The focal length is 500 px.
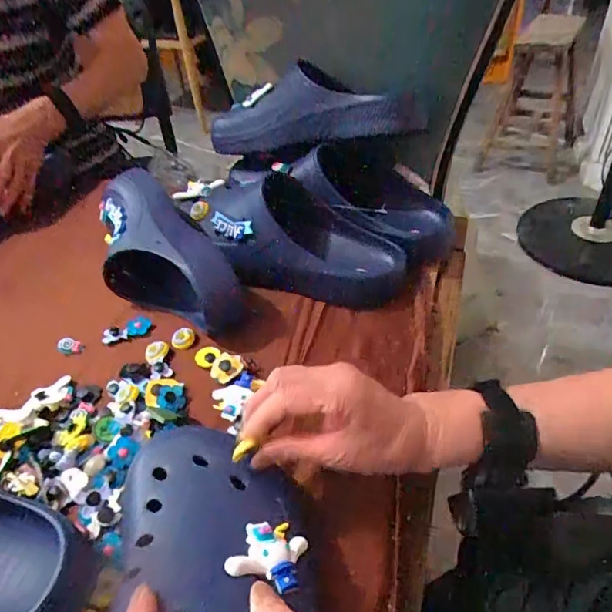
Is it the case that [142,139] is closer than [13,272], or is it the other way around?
[13,272]

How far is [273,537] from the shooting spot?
30.3 centimetres

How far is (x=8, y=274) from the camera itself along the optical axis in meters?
0.60

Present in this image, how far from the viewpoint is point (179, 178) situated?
3.668ft

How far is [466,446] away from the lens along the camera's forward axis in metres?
0.34

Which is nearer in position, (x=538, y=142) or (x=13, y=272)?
(x=13, y=272)

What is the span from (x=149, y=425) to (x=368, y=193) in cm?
33.9

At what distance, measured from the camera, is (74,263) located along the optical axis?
0.61 meters

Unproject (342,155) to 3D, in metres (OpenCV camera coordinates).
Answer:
(0.042, -0.171, 0.571)

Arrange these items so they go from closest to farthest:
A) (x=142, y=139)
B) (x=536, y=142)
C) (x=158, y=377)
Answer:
(x=158, y=377) → (x=142, y=139) → (x=536, y=142)

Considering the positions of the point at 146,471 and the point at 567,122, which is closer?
the point at 146,471

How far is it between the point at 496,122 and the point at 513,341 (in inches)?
40.62

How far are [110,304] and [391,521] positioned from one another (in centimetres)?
39.1

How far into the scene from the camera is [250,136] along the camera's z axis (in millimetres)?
603

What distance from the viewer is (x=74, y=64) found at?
0.92 m

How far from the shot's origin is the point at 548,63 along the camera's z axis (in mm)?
1700

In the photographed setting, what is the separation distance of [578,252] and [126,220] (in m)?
1.29

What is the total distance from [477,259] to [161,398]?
1.13 m

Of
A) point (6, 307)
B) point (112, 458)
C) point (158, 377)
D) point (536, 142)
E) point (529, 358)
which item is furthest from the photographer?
point (536, 142)

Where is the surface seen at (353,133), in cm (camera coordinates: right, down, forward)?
(5.2, -18.9, 55.1)

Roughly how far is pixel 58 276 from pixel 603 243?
1.39 meters

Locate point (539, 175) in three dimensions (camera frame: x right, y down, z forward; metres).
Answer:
(0.763, -0.428, 1.644)

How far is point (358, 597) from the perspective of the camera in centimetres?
33.3
